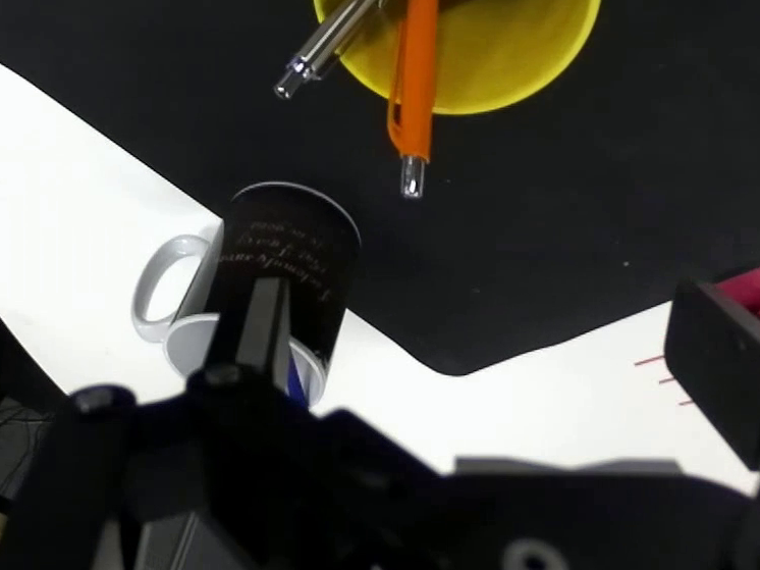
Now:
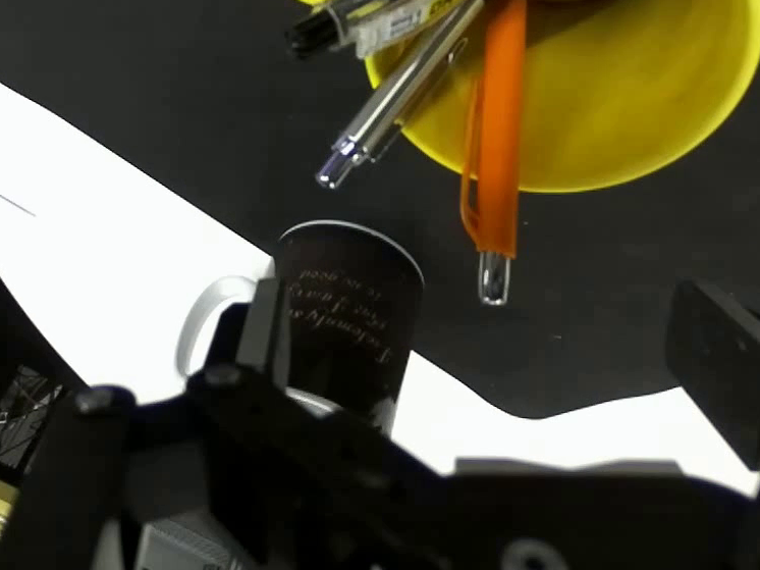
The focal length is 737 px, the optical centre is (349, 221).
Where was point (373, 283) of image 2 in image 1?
[314, 234]
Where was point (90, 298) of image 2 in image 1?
[44, 266]
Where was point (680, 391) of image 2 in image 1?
[580, 339]
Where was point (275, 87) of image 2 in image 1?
[231, 54]
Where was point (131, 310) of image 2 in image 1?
[85, 277]
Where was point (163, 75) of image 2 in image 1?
[130, 42]
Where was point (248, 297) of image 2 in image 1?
[198, 256]
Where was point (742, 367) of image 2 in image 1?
on the gripper
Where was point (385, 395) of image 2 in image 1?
[323, 325]
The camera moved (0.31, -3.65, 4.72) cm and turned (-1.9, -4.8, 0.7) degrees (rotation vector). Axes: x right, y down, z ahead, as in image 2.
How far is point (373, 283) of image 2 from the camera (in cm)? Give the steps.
In image 1: (314, 234)
Lens distortion: small
Corrected for the turn = (314, 234) rotated by (1.9, 4.8, -0.7) degrees = (376, 210)
Shift in y = 210 − 283 = -73 px
Pixels from centre = 210 − 221 = -11 px
Depth = (focal length × move down − pixels from centre × move ahead) / shift = (737 × (-3.65) − (-11) × 4.72) / (-73) = (-2690.05 − (-51.92)) / (-73) = -2638.13 / (-73) = 36.1 cm
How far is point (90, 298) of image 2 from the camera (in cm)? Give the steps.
In image 1: (44, 266)
Lens distortion: small
Corrected for the turn = (44, 266) rotated by (1.9, 4.8, -0.7) degrees = (115, 244)
Shift in y = 244 − 298 = -54 px
Pixels from centre = 244 − 221 = 23 px
Depth = (focal length × move down − pixels from centre × move ahead) / shift = (737 × (-3.65) − 23 × 4.72) / (-54) = (-2690.05 − 108.56) / (-54) = -2798.61 / (-54) = 51.8 cm
